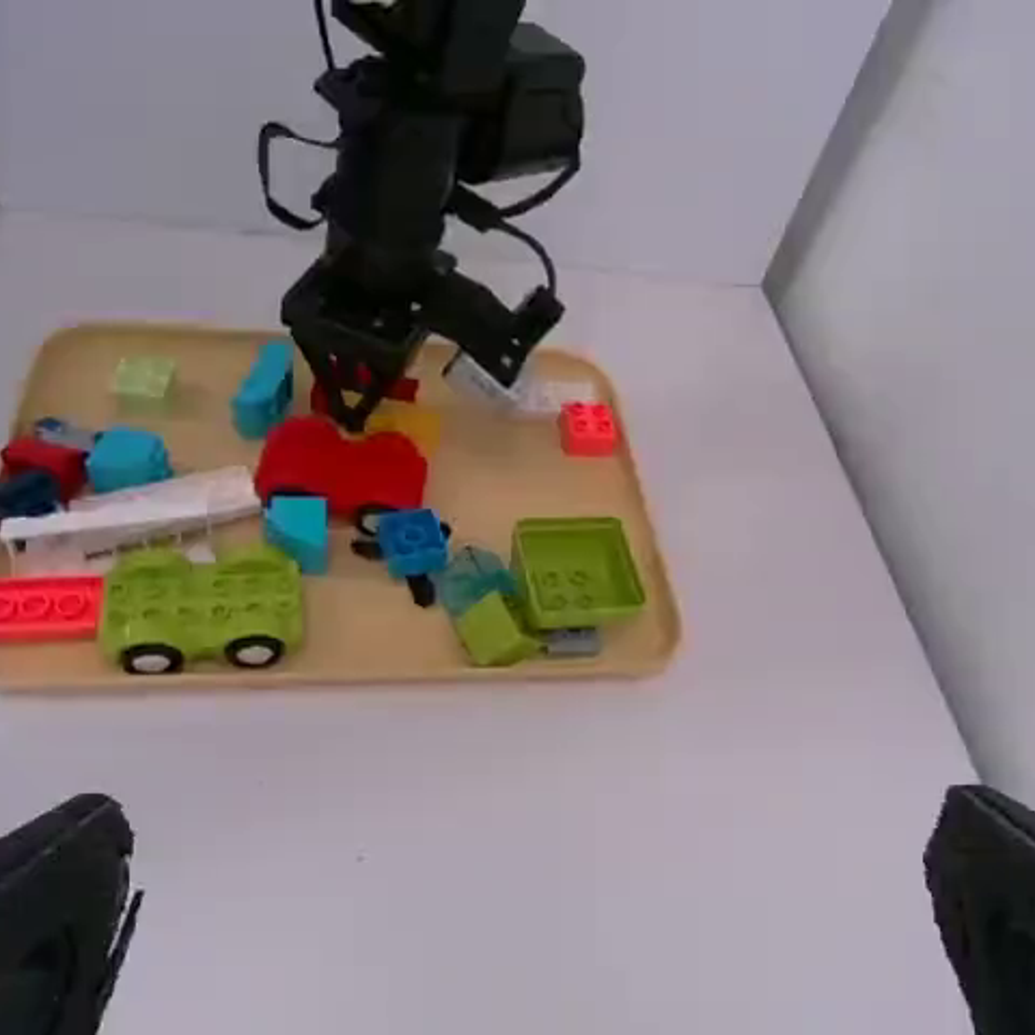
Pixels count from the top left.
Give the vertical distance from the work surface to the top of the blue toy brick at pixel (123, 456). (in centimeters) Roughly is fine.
4
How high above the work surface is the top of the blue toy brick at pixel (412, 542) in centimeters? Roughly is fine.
3
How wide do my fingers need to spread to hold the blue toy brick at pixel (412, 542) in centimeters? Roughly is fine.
3
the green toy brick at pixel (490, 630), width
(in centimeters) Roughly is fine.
3
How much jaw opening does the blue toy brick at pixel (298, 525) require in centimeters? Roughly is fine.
3
